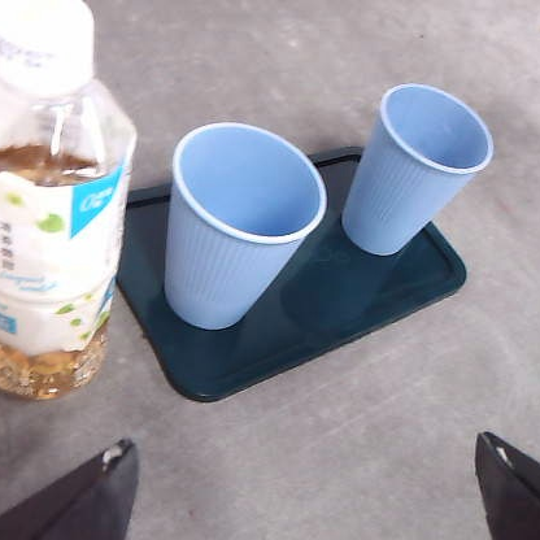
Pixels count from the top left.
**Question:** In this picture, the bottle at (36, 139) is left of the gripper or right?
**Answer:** left

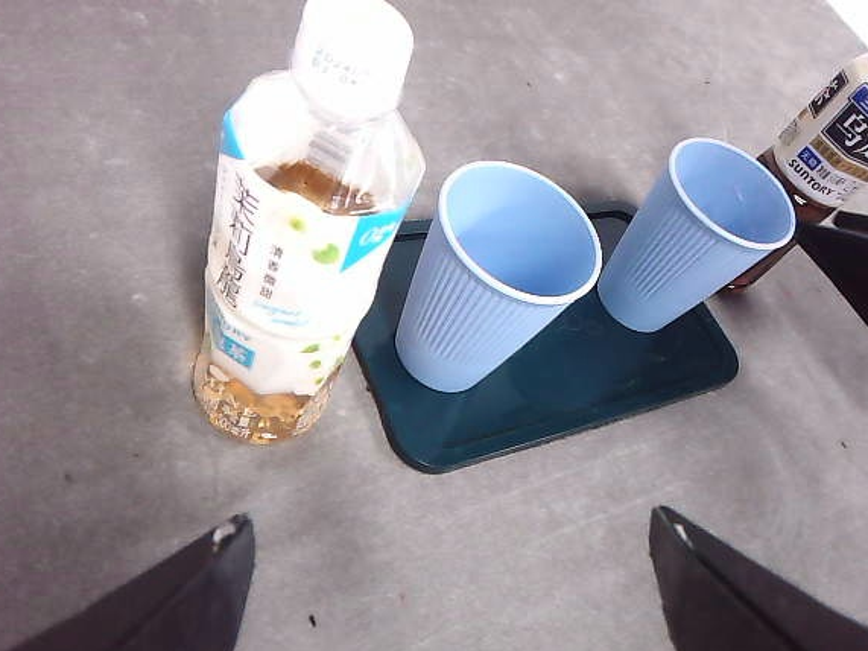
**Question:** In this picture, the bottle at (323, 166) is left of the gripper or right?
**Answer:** left

